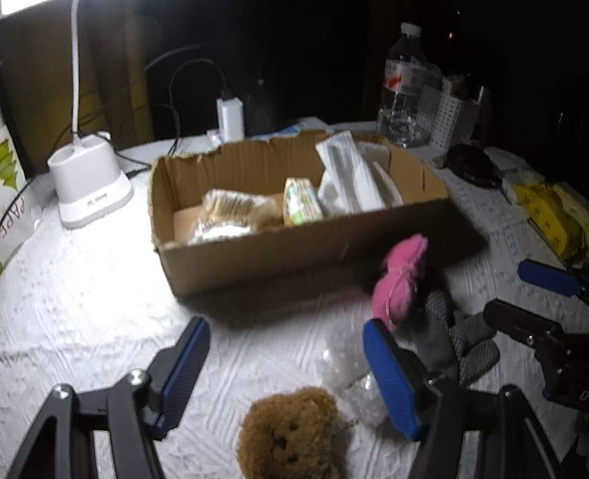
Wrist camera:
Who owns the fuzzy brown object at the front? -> The photo can't show who owns it.
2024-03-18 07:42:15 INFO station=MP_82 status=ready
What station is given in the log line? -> MP_82
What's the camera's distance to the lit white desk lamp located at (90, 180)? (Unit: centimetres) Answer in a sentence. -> Measured from the camera, the lit white desk lamp located at (90, 180) is 27.7 cm away.
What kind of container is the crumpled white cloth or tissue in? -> Box
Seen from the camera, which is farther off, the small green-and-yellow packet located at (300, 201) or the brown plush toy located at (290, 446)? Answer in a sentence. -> Between the small green-and-yellow packet located at (300, 201) and the brown plush toy located at (290, 446), the more distant from the lens is the small green-and-yellow packet.
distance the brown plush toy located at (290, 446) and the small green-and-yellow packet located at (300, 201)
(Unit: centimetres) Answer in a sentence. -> As the crow flies, the brown plush toy located at (290, 446) to the small green-and-yellow packet located at (300, 201) is 18.1 cm.
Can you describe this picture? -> An open cardboard box with a few items in it sits on a white covered surface, with soft objects in front of it, a clear bottle behind it and black and blue gripper fingers at the edges.
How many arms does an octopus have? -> An octopus has eight arms.
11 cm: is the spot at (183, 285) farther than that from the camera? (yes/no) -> Yes
